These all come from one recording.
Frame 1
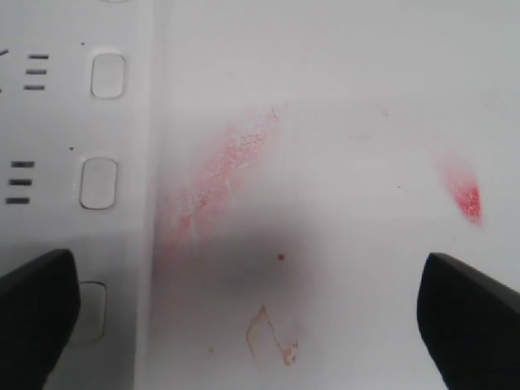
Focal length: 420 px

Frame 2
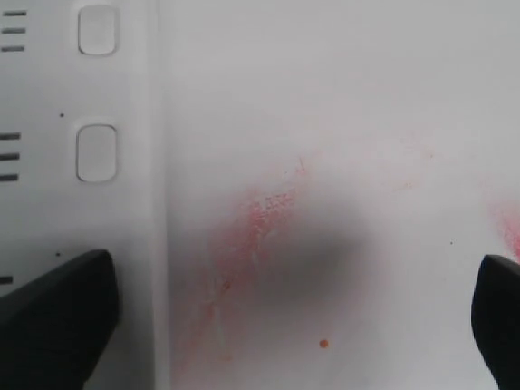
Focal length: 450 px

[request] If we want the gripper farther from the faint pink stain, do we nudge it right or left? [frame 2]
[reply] left
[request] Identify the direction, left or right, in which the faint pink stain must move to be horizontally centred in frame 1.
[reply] left
